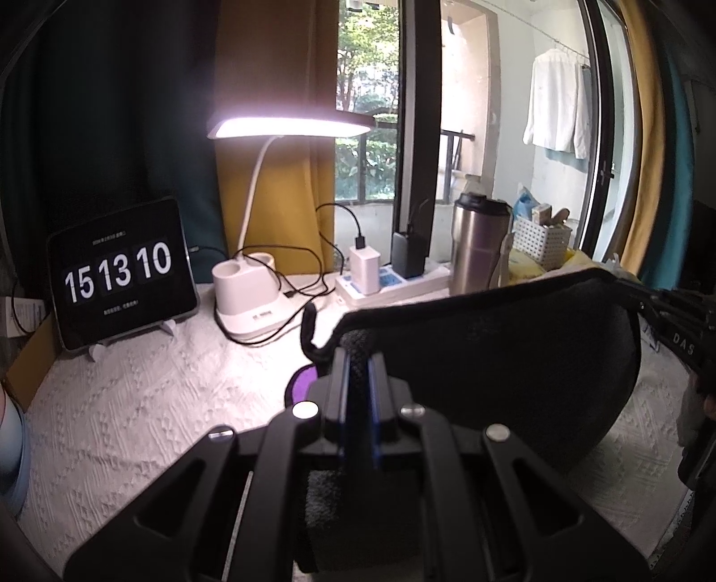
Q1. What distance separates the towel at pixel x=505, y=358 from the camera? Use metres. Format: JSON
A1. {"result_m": 0.134}

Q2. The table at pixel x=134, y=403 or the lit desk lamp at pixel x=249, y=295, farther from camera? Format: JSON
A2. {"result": "lit desk lamp"}

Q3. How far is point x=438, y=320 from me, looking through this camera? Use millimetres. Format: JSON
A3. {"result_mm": 148}

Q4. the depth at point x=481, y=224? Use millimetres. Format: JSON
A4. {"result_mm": 340}

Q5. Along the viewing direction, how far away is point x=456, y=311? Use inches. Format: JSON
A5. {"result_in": 6.0}

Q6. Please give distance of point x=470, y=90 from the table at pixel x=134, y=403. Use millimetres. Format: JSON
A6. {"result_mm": 2718}

